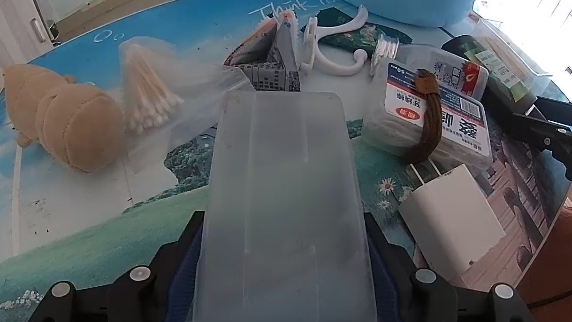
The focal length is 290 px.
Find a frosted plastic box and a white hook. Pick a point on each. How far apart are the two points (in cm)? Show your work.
Frosted plastic box: pixel (284, 185), depth ≈ 10.7 cm
White hook: pixel (310, 45), depth ≈ 18.6 cm
Gap across the image ≈ 8.4 cm
Depth gap = 18.6 − 10.7 = 7.9 cm
Distance = √(gap across the image² + depth gap²) = √(8.4² + 7.9²) = 11.5 cm
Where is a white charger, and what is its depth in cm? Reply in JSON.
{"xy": [453, 228], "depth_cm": 10.4}
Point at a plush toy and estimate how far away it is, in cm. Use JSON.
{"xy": [63, 120], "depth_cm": 10.7}
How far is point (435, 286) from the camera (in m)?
0.066
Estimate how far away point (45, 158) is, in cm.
14.5
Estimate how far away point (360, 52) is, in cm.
19.8
